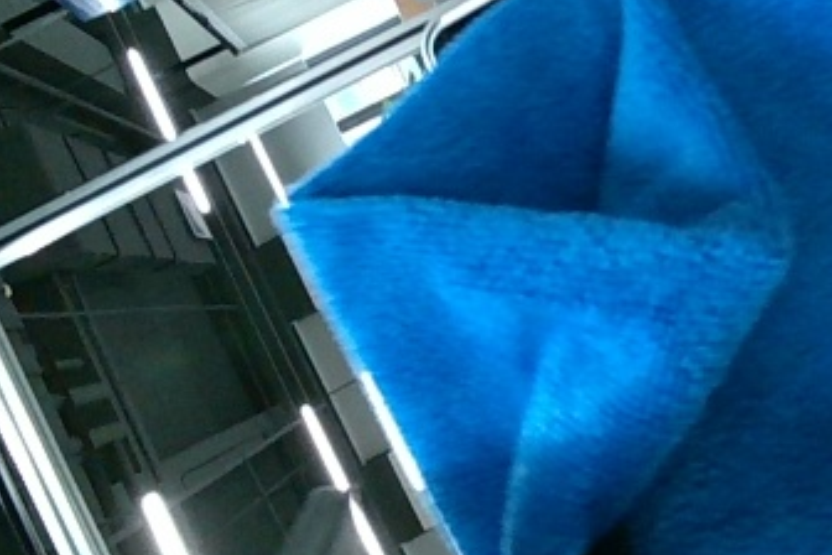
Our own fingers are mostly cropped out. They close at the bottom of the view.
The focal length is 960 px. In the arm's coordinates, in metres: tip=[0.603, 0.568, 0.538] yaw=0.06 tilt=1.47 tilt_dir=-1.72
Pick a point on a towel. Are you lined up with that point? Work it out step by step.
Towel: pixel (694, 271)
Going straight down, the gripper lands: right of the picture
Gap right in the picture ≈ -0.025 m
Gap up in the picture ≈ 0.044 m
Picture right, in the arm's axes = (cos(yaw), sin(yaw)) = (cos(0.06), sin(0.06)) = (0.998, 0.060)
Picture up, in the arm's axes = (-sin(yaw), cos(yaw)) = (-0.060, 0.998)
Move = gap right · picture right + gap up · picture up = -0.025 · (0.998, 0.060) + 0.044 · (-0.060, 0.998) = (-0.028, 0.042) m
Target = tip + move = (0.603, 0.568) + (-0.028, 0.042) = (0.575, 0.610) m
Distance to move = √((-0.028)² + 0.042²) = 0.050 m
Lined up (within 0.02 m)? 0.050 ≥ 0.02, so no
